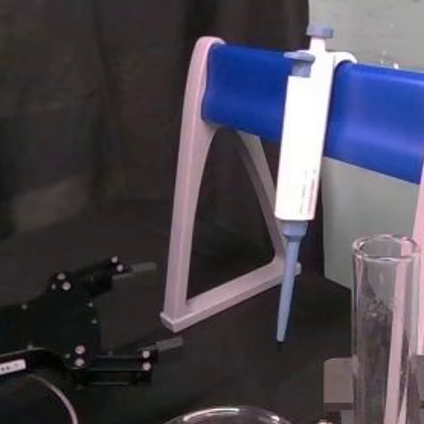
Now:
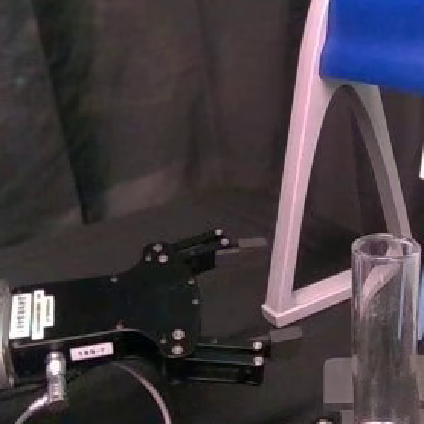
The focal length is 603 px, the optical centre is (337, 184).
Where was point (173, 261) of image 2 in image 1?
[74, 288]
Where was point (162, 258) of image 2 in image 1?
[65, 286]
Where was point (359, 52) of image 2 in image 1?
[231, 104]
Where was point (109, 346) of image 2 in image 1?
[21, 363]
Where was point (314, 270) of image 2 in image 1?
[210, 278]
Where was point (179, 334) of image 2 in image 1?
[80, 349]
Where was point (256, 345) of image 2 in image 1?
[145, 354]
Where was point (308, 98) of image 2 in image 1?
[193, 135]
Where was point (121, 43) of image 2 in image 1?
[23, 72]
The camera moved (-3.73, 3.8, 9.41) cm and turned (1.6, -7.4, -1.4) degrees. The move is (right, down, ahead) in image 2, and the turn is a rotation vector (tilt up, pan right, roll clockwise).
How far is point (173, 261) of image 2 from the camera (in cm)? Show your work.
In image 1: (74, 288)
Lens distortion: small
With the camera's turn undone = (74, 288) rotated by (-1.6, 7.4, 1.4) degrees = (159, 295)
Shift in y = 295 − 261 = 34 px
Pixels from centre = 295 − 184 = 111 px
Depth = (focal length × move down − pixels from centre × move ahead) / shift = (603 × 3.8 − 111 × 9.41) / 34 = (2291.4 − 1044.51) / 34 = 1246.89 / 34 = 36.7 cm
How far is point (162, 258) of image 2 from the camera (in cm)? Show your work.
In image 1: (65, 286)
Lens distortion: small
With the camera's turn undone = (65, 286) rotated by (-1.6, 7.4, 1.4) degrees = (151, 293)
Shift in y = 293 − 258 = 35 px
Pixels from centre = 293 − 184 = 109 px
Depth = (focal length × move down − pixels from centre × move ahead) / shift = (603 × 3.8 − 109 × 9.41) / 35 = (2291.4 − 1025.69) / 35 = 1265.71 / 35 = 36.2 cm
